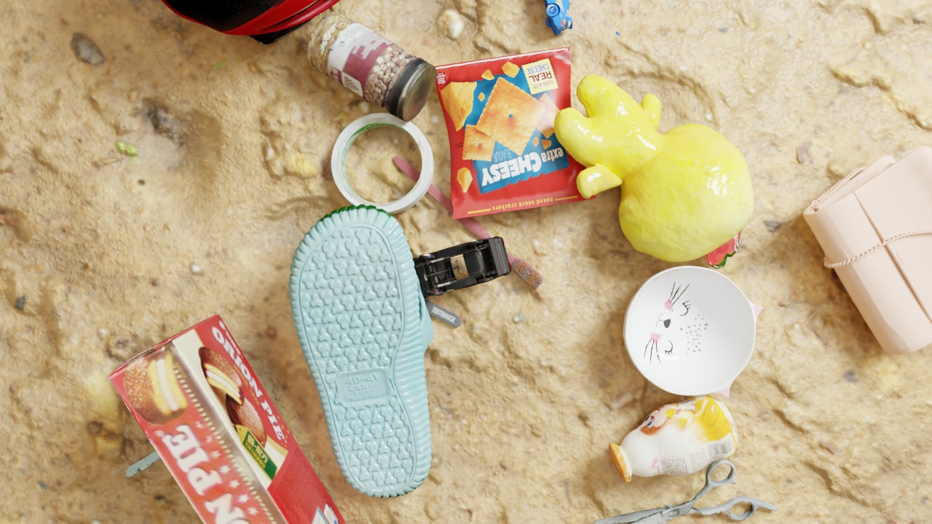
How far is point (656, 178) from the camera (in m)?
0.54
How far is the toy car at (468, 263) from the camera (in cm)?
61.0
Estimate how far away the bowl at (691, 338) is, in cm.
60.8
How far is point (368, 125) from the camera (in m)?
0.61
